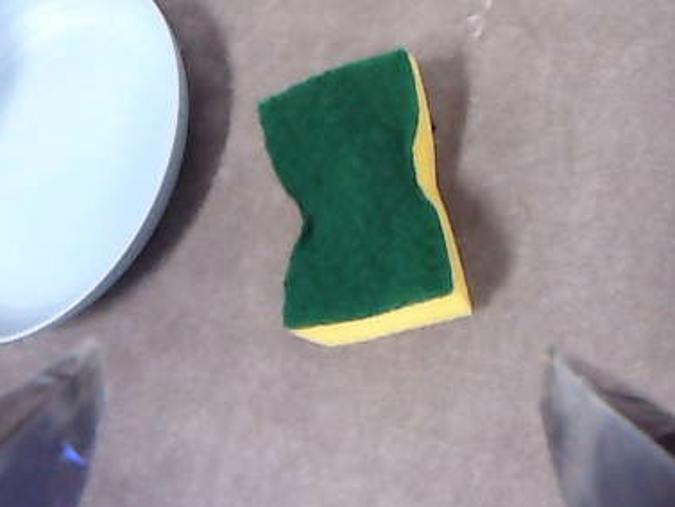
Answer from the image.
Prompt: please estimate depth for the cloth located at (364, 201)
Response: 295 millimeters.

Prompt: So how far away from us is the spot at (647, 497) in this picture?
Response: 85 millimeters.

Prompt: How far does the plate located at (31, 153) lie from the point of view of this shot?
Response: 423 millimeters.

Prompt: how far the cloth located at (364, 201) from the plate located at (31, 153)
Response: 217 millimeters.

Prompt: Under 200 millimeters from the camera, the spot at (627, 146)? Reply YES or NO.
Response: NO.

